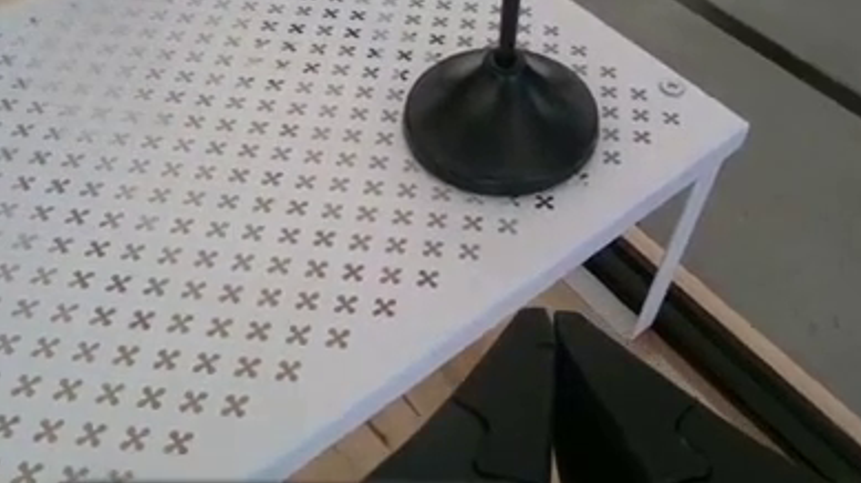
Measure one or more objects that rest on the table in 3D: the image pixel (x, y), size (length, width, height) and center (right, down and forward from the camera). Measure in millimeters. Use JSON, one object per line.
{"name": "black round base stand", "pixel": [481, 125], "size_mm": [64, 43, 26], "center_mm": [24, -38, 238]}

